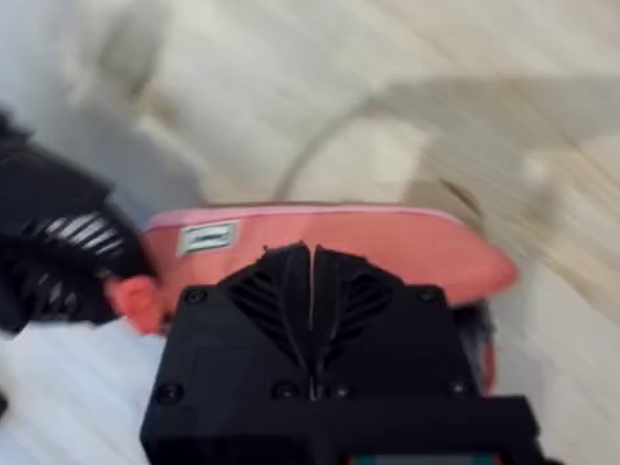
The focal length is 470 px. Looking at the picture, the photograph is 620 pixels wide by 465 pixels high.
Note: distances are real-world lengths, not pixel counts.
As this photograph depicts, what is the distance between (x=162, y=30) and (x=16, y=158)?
0.469 ft

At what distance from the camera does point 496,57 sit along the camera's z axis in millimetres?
279

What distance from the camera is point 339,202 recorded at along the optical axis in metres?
0.315

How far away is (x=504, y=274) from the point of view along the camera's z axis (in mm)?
233

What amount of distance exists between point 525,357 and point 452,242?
121 millimetres

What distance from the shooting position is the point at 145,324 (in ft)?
0.739

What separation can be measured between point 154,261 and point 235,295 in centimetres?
13.3

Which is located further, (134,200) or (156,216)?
(134,200)

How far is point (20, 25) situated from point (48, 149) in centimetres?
8.8

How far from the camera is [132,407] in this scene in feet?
1.263

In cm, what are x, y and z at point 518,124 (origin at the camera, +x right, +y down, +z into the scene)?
(12.6, -6.5, 28.5)

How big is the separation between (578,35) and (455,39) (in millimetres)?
68

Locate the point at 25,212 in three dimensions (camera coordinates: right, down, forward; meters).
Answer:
(-0.136, -0.010, 0.225)

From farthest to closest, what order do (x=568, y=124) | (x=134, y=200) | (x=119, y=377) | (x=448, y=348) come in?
1. (x=119, y=377)
2. (x=134, y=200)
3. (x=568, y=124)
4. (x=448, y=348)

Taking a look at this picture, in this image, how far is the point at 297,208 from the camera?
0.295 m

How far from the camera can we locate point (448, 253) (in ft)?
0.786

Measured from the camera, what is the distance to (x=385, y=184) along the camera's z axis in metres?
0.307

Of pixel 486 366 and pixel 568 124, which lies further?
pixel 568 124

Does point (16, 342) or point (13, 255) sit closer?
point (13, 255)

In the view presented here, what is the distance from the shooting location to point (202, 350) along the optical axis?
144 mm

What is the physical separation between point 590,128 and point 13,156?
31.0cm

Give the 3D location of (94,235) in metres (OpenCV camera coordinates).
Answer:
(-0.109, 0.002, 0.238)

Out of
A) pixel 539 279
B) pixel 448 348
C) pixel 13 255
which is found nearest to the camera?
pixel 448 348
